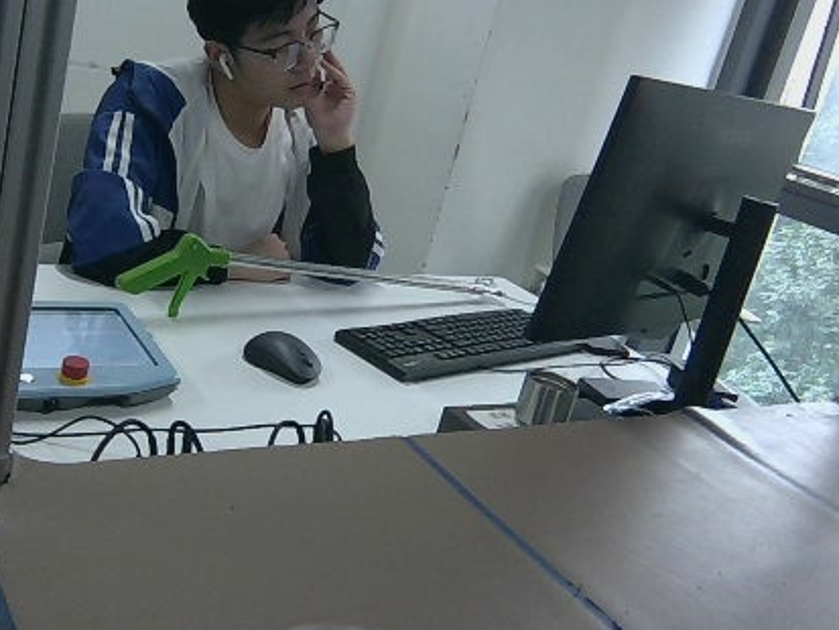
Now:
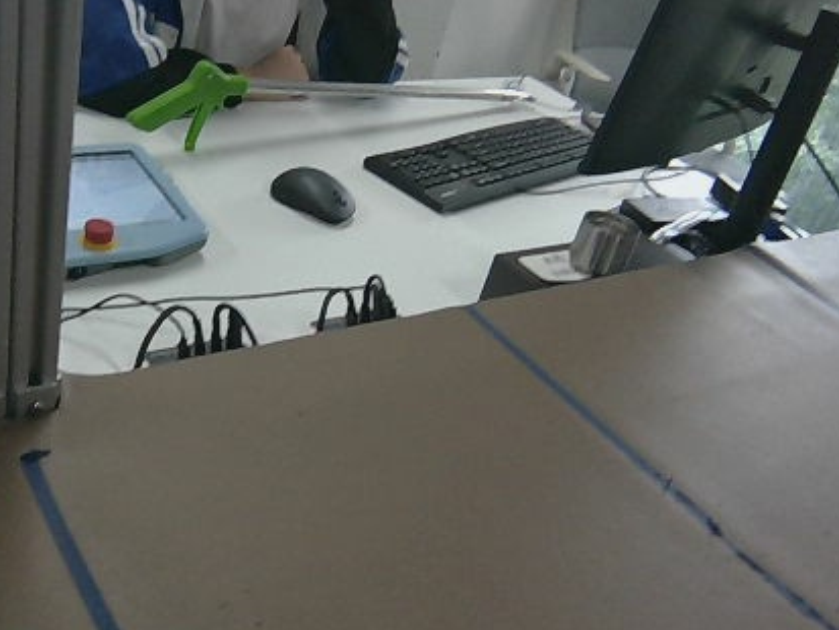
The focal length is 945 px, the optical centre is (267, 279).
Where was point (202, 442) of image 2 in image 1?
[134, 521]
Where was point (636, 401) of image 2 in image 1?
[556, 523]
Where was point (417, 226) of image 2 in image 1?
[379, 390]
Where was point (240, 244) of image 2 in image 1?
[209, 394]
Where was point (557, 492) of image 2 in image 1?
[468, 590]
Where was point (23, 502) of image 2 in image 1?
out of view
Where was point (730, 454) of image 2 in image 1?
[643, 573]
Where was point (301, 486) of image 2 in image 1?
[221, 564]
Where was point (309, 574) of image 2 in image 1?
out of view
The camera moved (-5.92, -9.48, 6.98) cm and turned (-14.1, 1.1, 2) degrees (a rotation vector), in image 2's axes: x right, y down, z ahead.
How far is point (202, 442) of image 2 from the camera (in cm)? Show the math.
Same point in image 1: (134, 521)
Lens distortion: small
Without the rotation = (134, 521) rotated by (14.1, -1.1, -2) degrees = (124, 288)
Disparity in y = 288 - 442 = -154 px
Pixels from centre = 288 - 279 = 9 px
Depth = (focal length · move down - pixels from centre · move ahead) / disparity = (945 · (-9.48) - 9 · 6.98) / (-154) = (-8958.6 - 62.82) / (-154) = -9021.42 / (-154) = 58.6 cm
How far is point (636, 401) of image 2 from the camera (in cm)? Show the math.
Same point in image 1: (556, 523)
Lens distortion: small
Without the rotation = (556, 523) rotated by (14.1, -1.1, -2) degrees = (532, 275)
Disparity in y = 275 - 401 = -126 px
Pixels from centre = 275 - 279 = -4 px
Depth = (focal length · move down - pixels from centre · move ahead) / disparity = (945 · (-9.48) - (-4) · 6.98) / (-126) = (-8958.6 - (-27.92)) / (-126) = -8930.68 / (-126) = 70.9 cm
